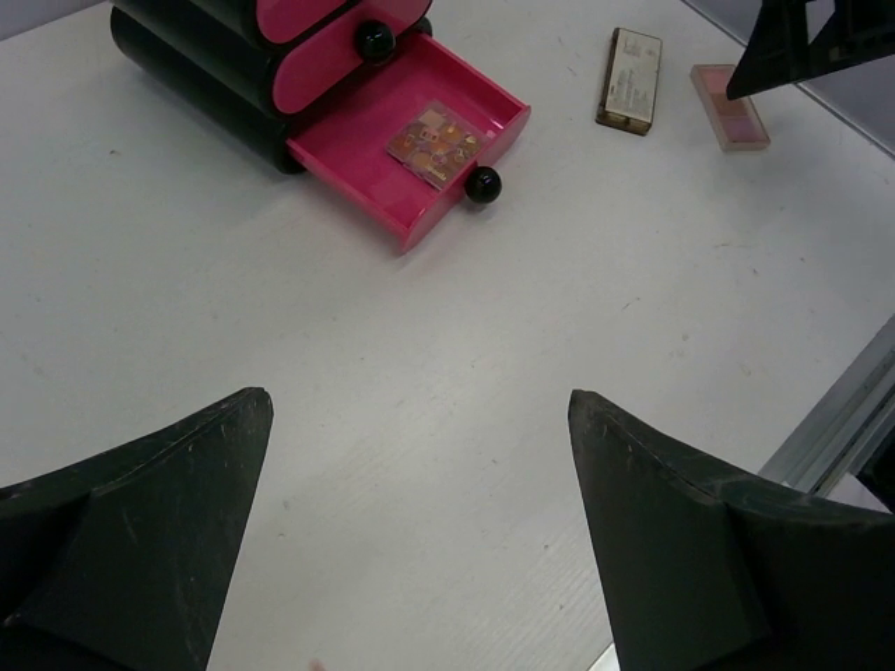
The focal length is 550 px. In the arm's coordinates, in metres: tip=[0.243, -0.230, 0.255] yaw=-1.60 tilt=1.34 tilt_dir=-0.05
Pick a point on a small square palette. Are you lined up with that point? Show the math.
Small square palette: pixel (437, 140)
Going straight down, the gripper lands at: (388, 522)
Error right in the image ~ 0.026 m
Error up in the image ~ 0.313 m
Image right, in the arm's axes = (cos(yaw), sin(yaw)) = (cos(-1.60), sin(-1.60)) = (-0.029, -1.000)
Image up, in the arm's axes = (-sin(yaw), cos(yaw)) = (1.000, -0.029)
Move = error right * image right + error up * image up = 0.026 * (-0.029, -1.000) + 0.313 * (1.000, -0.029) = (0.312, -0.035) m
New position = tip + move = (0.243, -0.230) + (0.312, -0.035) = (0.555, -0.265) m
Distance to move = sqrt(0.312**2 + (-0.035)**2) = 0.314 m
Lined up (within 0.02 m)? 0.314 >= 0.02, so no
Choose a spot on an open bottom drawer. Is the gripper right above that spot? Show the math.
Open bottom drawer: pixel (361, 167)
Going straight down, the gripper lands at: (388, 522)
Error right in the image ~ -0.037 m
Error up in the image ~ 0.284 m
Image right, in the arm's axes = (cos(yaw), sin(yaw)) = (cos(-1.60), sin(-1.60)) = (-0.029, -1.000)
Image up, in the arm's axes = (-sin(yaw), cos(yaw)) = (1.000, -0.029)
Move = error right * image right + error up * image up = -0.037 * (-0.029, -1.000) + 0.284 * (1.000, -0.029) = (0.285, 0.029) m
New position = tip + move = (0.243, -0.230) + (0.285, 0.029) = (0.528, -0.201) m
Distance to move = sqrt(0.285**2 + 0.029**2) = 0.286 m
Lined up (within 0.02 m)? 0.286 >= 0.02, so no
